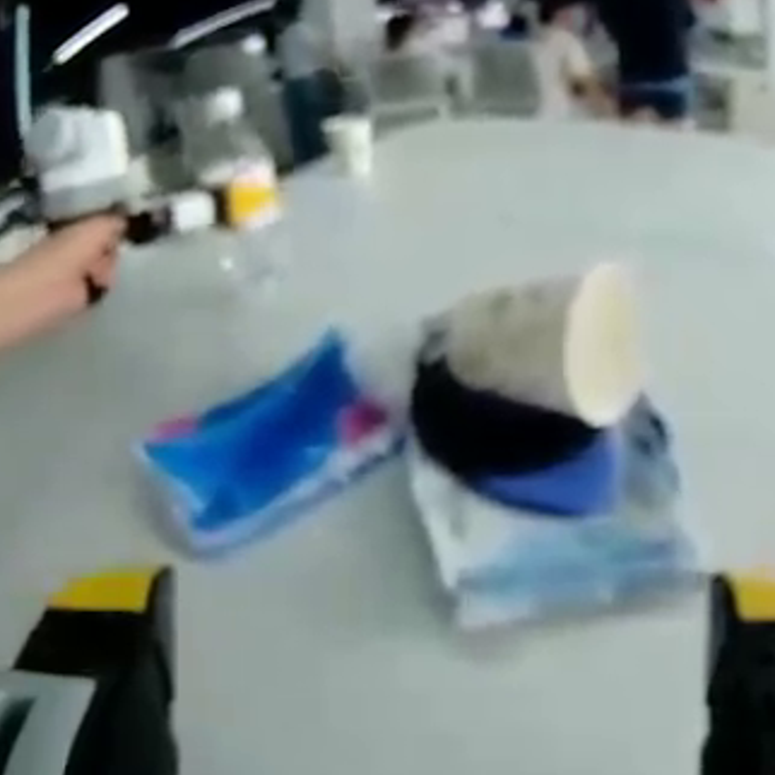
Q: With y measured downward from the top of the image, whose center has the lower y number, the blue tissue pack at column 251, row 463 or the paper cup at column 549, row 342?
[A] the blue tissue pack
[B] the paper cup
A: B
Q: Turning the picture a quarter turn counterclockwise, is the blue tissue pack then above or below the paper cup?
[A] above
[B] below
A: B
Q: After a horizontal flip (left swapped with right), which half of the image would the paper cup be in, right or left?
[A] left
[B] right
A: A
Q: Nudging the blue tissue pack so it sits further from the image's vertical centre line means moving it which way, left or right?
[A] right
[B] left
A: B
